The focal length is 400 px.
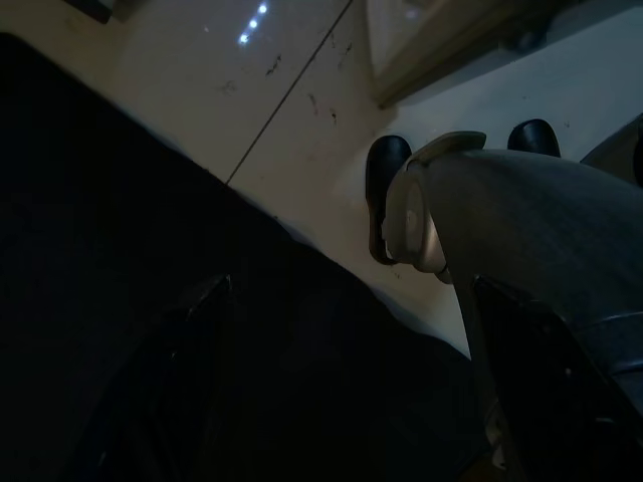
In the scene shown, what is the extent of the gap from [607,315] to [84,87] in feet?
2.261

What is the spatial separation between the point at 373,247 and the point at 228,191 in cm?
24.5

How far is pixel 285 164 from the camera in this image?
2.078 feet

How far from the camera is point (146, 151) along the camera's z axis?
59.2cm

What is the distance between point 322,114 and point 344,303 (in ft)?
0.981

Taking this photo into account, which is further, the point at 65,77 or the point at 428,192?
the point at 65,77

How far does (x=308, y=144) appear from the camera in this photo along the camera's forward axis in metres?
0.625

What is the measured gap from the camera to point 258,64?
0.595 meters

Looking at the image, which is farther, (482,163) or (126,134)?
(126,134)

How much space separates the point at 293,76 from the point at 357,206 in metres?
0.221

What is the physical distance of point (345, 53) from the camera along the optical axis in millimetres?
590

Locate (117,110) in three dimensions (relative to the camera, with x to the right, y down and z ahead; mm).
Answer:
(-313, -199, 603)

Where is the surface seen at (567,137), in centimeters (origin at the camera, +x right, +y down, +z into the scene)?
(38.3, -16.3, 61.7)

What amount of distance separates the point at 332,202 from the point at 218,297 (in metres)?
0.552

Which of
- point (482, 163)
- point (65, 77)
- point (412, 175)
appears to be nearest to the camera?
point (482, 163)

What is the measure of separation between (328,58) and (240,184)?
0.233 m

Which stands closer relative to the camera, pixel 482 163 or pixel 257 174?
pixel 482 163

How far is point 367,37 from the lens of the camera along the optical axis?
583 mm

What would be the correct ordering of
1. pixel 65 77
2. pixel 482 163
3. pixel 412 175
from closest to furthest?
pixel 482 163
pixel 412 175
pixel 65 77

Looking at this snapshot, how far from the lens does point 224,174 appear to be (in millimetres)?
636

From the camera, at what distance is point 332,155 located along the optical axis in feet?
2.065

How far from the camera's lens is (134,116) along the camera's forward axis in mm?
612

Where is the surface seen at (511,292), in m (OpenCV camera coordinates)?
(0.045, 0.012, 0.094)
